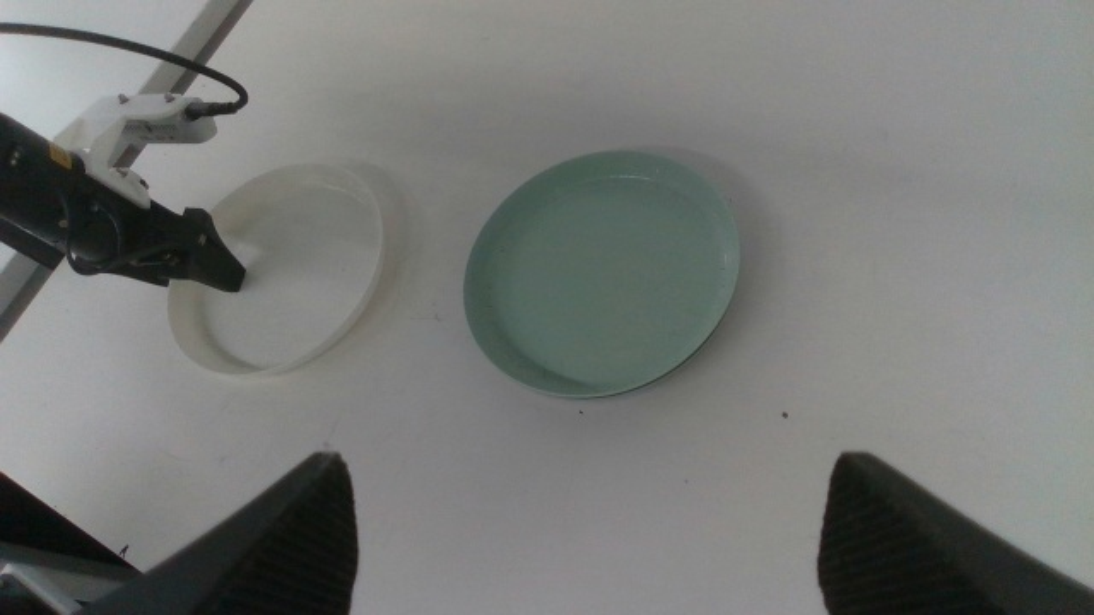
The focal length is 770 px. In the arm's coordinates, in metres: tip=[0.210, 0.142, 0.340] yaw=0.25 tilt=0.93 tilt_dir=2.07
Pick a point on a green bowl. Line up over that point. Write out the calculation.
Green bowl: at (604, 270)
Where the gripper would land: below the picture
Offset right in the picture: about -0.071 m
Offset up in the picture: about 0.256 m
Picture right, in the arm's axes = (cos(yaw), sin(yaw)) = (cos(0.25), sin(0.25)) = (0.969, 0.247)
Picture up, in the arm's axes = (-sin(yaw), cos(yaw)) = (-0.247, 0.969)
Move = offset right * picture right + offset up * picture up = -0.071 * (0.969, 0.247) + 0.256 * (-0.247, 0.969) = (-0.132, 0.231) m
New position = tip + move = (0.210, 0.142) + (-0.132, 0.231) = (0.078, 0.373) m
Distance to move = sqrt((-0.132)^2 + 0.231^2) = 0.266 m
Lined up before moving (within 0.02 m)? 0.266 >= 0.02, so no
